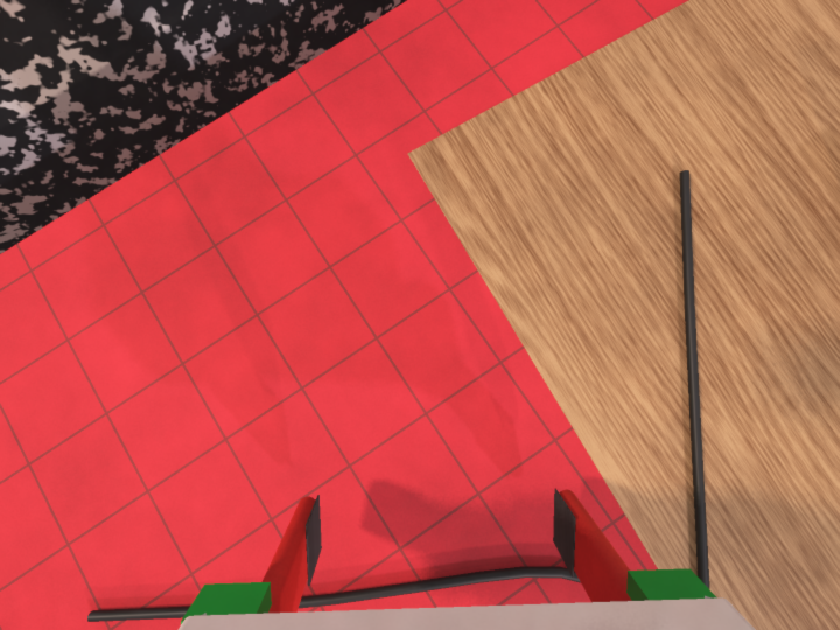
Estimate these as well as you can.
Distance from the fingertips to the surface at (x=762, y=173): 23 cm.
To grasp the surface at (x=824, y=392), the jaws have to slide right.
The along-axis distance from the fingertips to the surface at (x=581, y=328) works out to 4 cm.
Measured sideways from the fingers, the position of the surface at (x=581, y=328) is 7 cm right.
